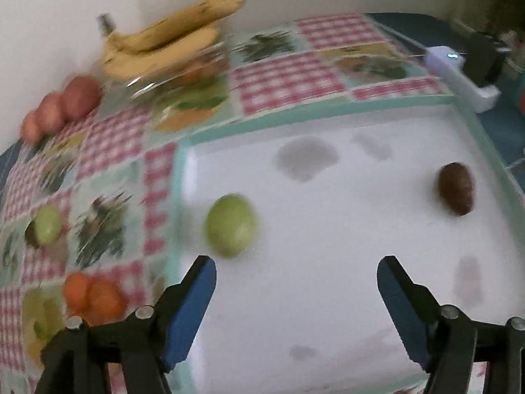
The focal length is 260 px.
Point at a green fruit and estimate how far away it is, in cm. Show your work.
Pixel: (230, 220)
Edges: (208, 242), (252, 208)
Span in pixels = sqrt((252 - 208)^2 + (242 - 208)^2) = 56 px
Real span: about 4.1 cm
Distance from the camera = focal length * real span / span in pixels = 260 * 4.1 / 56 = 19.0 cm
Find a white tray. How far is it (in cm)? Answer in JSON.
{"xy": [297, 330], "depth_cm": 17.2}
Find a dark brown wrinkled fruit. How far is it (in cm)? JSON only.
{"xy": [456, 185], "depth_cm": 18.8}
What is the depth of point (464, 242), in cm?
19.0
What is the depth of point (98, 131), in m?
0.309
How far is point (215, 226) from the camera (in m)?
0.180
